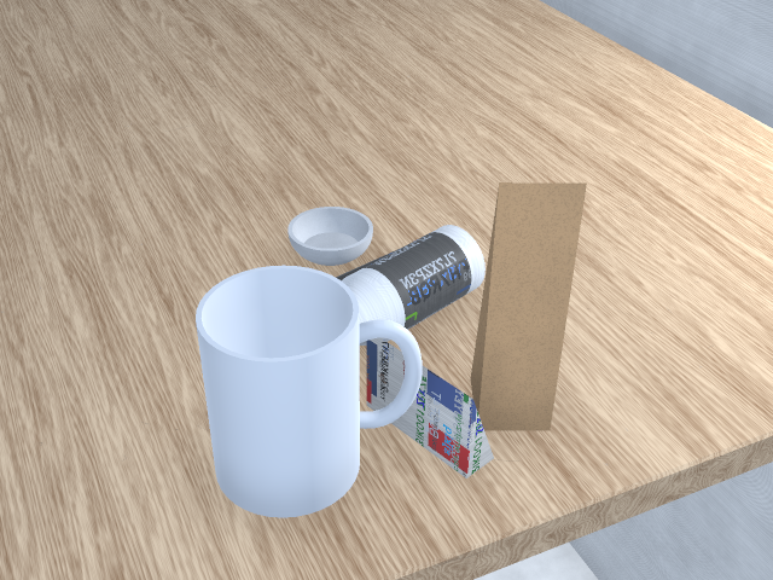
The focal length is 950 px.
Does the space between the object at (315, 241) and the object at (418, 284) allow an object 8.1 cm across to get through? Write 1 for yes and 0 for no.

0

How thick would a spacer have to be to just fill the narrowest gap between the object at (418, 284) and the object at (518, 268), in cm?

5.5

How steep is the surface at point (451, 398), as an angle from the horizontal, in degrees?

90

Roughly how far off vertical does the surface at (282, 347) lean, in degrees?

0

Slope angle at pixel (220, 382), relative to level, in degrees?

90

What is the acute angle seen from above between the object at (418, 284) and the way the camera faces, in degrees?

45

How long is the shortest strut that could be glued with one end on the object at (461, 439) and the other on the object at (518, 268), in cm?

1.0

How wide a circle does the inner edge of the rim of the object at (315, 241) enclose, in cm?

6.0

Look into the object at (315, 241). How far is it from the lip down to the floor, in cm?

1.8

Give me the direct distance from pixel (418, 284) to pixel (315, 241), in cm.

14.7

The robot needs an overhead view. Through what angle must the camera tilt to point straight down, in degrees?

55

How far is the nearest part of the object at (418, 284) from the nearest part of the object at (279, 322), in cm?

3.7

